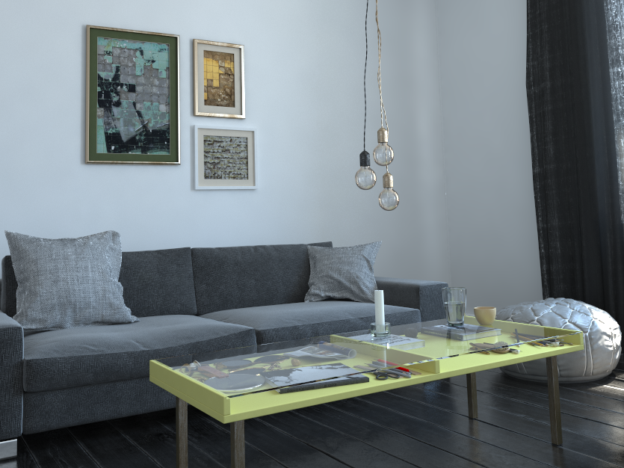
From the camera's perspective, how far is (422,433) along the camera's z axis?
265 centimetres

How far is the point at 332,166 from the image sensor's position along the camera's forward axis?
15.3 feet

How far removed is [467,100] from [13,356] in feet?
11.9

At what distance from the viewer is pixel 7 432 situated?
2554 millimetres

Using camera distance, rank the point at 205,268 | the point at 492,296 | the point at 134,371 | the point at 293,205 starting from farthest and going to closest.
the point at 492,296
the point at 293,205
the point at 205,268
the point at 134,371

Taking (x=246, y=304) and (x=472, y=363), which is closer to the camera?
(x=472, y=363)

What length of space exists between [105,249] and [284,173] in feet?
4.85

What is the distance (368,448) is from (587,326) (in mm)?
1417

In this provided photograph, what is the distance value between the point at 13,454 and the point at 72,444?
22cm

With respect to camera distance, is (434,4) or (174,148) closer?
(174,148)

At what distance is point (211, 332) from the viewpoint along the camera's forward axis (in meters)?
2.99

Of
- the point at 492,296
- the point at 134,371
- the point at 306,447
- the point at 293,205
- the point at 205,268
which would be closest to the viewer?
the point at 306,447

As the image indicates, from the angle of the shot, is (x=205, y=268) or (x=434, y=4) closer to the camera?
(x=205, y=268)

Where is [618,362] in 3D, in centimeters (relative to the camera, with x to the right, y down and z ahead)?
(172, 71, 373)

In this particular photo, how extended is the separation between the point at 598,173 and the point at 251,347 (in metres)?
6.79

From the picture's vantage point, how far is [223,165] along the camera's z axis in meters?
4.23

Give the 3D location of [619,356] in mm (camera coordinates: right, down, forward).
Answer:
(1555, 615, 3370)

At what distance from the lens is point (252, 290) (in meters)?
3.84

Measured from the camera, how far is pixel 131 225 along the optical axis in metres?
3.94

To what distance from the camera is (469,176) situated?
16.3ft

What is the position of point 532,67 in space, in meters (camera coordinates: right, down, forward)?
(1.46, -1.10, 4.22)

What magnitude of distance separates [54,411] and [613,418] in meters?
2.20

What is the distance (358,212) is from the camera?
15.6 feet
